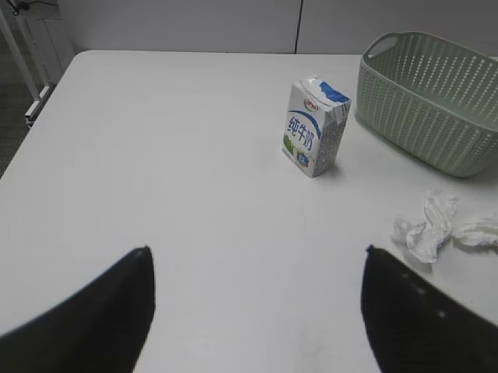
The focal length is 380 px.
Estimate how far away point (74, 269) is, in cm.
38.5
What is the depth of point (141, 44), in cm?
69.5
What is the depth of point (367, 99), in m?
0.528
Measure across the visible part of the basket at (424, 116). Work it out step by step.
True size ≈ 17.1 cm
Edge pixels: (411, 153), (454, 43)
Size in pixels = sqrt((454 - 411)^2 + (153 - 43)^2) = 118 px
